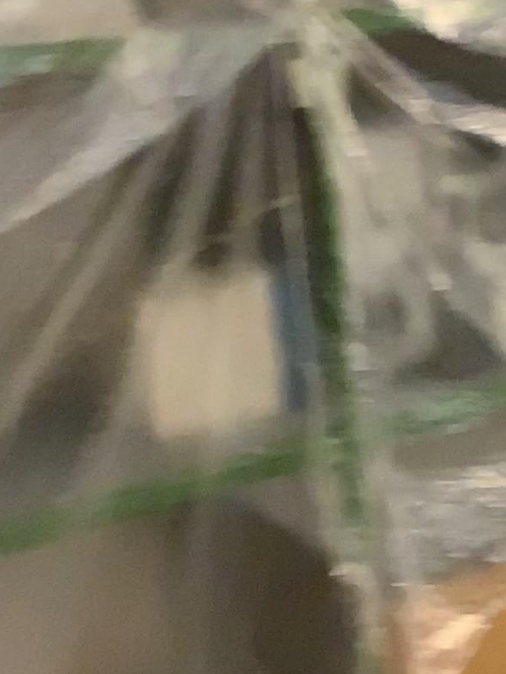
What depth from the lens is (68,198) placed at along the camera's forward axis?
1.83 meters

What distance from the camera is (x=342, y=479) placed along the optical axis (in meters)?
2.11

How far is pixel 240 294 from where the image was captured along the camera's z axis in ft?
6.86

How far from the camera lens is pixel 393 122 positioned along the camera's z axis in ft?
6.69

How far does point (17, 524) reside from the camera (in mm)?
1848

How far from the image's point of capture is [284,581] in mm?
2126

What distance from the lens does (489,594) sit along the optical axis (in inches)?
90.4

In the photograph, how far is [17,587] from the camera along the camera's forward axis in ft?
6.03

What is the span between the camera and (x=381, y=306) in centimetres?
213
